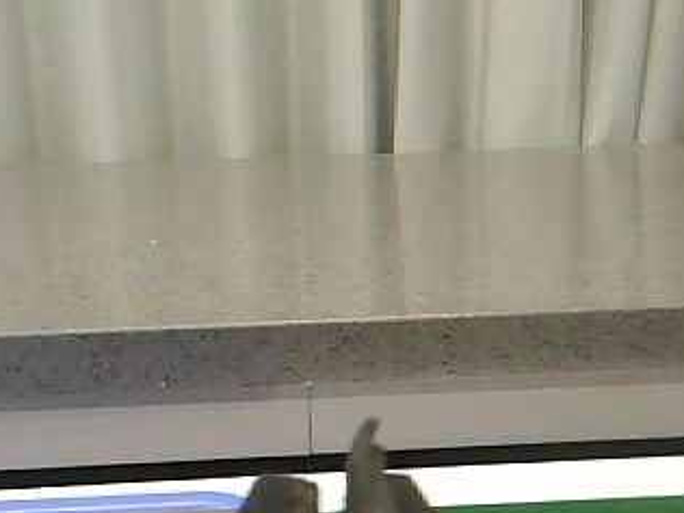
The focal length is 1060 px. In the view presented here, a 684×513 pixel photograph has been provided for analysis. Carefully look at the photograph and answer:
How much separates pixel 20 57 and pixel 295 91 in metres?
0.30

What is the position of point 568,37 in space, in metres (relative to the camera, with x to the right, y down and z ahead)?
(0.249, -0.240, 1.184)

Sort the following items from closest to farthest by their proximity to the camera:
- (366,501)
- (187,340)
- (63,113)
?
(366,501) < (187,340) < (63,113)

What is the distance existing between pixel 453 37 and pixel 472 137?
11.5 centimetres

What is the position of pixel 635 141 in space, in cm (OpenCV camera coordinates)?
(33.6, -13.1, 122.5)

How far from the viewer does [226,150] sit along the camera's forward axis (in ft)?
3.96

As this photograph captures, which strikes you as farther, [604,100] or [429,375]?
[604,100]

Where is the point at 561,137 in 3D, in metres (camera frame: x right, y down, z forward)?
(0.250, -0.135, 1.214)

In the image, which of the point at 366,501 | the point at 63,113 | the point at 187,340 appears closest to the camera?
the point at 366,501

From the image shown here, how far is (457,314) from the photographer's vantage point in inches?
24.25

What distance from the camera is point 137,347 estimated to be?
2.002 feet

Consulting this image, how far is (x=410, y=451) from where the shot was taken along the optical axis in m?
0.64

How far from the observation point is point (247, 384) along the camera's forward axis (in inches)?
24.41

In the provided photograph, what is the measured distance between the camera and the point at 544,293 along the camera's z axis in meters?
0.65

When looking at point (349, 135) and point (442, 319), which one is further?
point (349, 135)

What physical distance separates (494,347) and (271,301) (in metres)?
0.14

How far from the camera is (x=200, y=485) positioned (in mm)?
624

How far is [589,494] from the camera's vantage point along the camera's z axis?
594 millimetres

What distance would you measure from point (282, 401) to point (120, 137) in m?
0.64

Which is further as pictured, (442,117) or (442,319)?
(442,117)

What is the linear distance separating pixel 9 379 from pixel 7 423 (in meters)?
0.03

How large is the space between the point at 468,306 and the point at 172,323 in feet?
0.57

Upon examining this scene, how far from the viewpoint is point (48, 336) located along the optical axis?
1.988ft
